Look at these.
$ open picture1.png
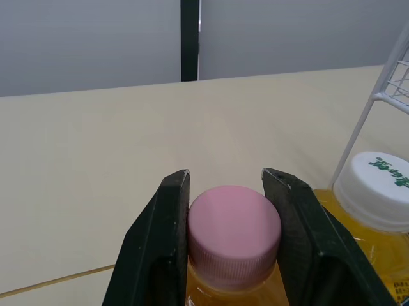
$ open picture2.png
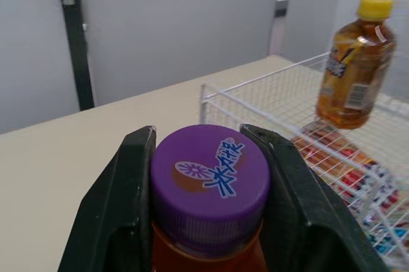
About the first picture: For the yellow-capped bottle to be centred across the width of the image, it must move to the left.
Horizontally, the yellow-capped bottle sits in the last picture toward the right.
